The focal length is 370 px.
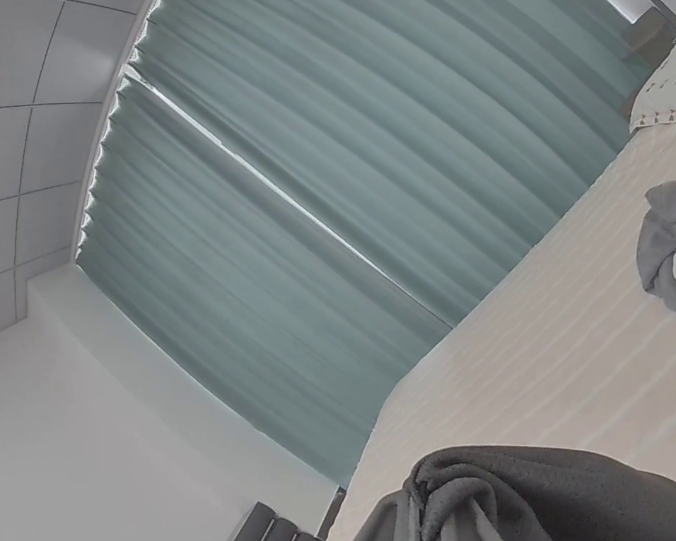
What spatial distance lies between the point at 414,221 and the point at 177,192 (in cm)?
147.9

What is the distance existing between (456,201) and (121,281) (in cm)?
249.8

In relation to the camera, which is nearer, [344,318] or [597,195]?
[597,195]

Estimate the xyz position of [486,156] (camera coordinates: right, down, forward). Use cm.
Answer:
(65.4, -53.0, 154.2)

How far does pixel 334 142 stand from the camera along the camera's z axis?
5.872ft

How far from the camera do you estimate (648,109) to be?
2.812 ft

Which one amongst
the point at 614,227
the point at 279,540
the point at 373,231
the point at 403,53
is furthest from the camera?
the point at 279,540

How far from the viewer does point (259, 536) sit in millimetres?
2053

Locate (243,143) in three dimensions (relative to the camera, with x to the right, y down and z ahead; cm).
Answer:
(-52.5, -68.8, 197.2)

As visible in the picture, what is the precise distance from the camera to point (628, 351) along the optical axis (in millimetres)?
440

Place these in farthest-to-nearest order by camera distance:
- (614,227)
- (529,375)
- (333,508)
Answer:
1. (333,508)
2. (614,227)
3. (529,375)

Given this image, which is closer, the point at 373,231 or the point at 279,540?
the point at 373,231

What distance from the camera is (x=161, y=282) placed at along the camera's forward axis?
8.343 feet

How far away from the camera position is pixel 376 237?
6.100ft

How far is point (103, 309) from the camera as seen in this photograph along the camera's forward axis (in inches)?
107.96

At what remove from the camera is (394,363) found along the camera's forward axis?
204.6 cm

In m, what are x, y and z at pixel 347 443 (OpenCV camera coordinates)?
(0.036, 1.197, 2.404)

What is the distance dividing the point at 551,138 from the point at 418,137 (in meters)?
0.605

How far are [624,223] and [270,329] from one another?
199.7cm

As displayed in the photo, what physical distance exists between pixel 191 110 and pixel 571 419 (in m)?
2.299

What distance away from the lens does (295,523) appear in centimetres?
224.9

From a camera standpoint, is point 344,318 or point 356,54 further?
point 344,318

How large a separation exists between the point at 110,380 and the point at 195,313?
827 mm
